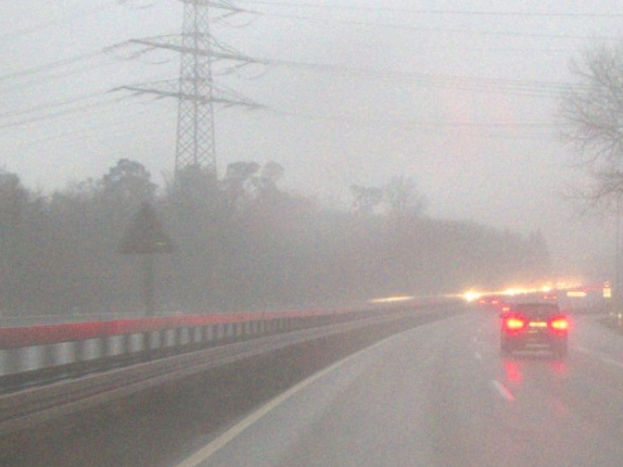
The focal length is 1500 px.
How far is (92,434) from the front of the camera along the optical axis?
1540cm

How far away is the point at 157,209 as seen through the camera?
22633 mm

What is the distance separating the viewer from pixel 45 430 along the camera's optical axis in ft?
57.1

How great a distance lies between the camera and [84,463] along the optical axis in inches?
531

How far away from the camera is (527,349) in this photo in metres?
42.5

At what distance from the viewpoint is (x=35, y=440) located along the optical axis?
609 inches

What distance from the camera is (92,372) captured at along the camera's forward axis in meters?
16.7

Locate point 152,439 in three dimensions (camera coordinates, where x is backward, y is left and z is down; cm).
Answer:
(-1645, 172, 215)

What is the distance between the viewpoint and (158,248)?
22637 millimetres

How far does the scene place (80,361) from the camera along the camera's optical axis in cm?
1645
